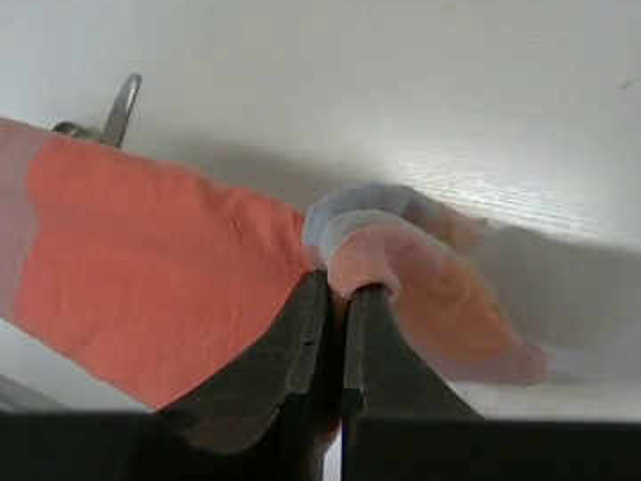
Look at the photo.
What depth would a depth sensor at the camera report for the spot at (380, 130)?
49 cm.
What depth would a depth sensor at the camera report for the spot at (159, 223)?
17 cm.
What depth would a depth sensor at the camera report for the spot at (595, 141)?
42 cm.
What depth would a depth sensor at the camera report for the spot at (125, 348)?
18 cm.
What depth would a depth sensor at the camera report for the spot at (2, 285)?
20 cm.
